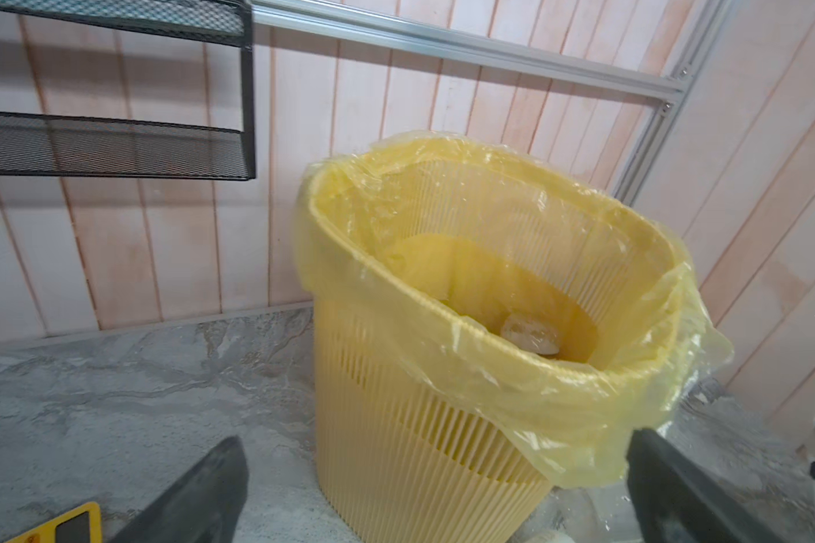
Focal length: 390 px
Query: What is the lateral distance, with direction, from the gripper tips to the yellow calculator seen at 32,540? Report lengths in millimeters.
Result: left by 313 millimeters
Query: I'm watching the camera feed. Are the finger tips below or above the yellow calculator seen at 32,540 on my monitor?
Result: above
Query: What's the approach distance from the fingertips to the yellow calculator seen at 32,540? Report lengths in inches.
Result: 4.0 inches
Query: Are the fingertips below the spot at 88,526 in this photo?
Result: no
